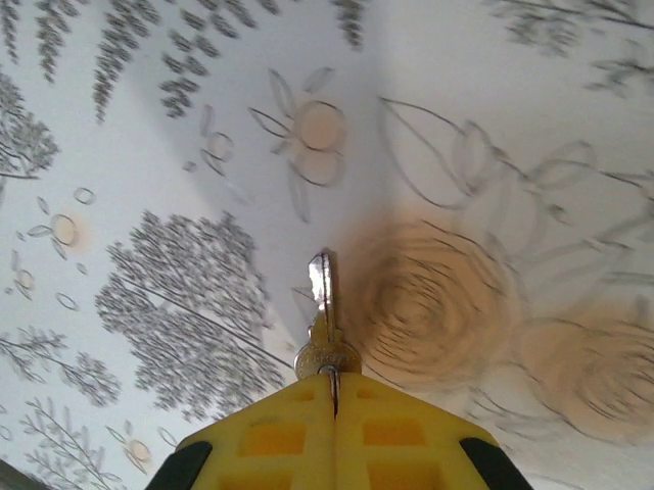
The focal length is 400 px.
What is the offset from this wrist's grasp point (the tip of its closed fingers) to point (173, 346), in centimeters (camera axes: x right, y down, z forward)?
(-4.5, -0.7, 1.7)

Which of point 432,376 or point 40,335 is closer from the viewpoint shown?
point 432,376

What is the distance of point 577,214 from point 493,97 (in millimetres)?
27

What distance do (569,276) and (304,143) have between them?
5.9cm

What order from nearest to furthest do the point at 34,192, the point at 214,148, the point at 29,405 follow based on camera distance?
the point at 214,148 < the point at 34,192 < the point at 29,405

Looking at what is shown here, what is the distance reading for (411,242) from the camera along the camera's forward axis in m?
0.083

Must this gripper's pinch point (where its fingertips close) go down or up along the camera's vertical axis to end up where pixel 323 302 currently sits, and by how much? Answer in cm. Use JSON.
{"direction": "up", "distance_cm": 2.2}

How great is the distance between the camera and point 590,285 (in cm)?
7.5

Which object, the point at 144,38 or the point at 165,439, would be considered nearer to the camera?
the point at 144,38

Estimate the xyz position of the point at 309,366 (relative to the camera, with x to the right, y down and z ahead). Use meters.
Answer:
(-0.005, 0.029, 0.095)

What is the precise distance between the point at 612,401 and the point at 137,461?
132 mm

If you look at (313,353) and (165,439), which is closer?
(313,353)

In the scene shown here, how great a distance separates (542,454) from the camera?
0.085 meters

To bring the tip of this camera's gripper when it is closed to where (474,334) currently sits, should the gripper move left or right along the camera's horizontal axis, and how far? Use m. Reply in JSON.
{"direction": "right", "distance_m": 0.029}

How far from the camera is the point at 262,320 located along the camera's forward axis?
0.099 m

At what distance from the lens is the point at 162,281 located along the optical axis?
0.347 ft

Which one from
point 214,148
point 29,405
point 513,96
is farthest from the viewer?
point 29,405

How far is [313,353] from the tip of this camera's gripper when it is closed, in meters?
0.011

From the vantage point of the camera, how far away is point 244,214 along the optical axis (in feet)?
0.307

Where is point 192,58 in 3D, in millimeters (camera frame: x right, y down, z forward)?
(-31, -42, 89)

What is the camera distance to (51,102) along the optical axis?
0.104 metres

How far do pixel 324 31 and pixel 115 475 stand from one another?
0.482ft

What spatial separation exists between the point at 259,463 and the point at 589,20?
0.291 ft

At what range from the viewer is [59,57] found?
0.100 metres

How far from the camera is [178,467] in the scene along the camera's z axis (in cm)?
5.9

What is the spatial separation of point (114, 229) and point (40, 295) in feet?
0.132

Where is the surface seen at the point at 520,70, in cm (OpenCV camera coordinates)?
(3.4, -3.1, 7.0)
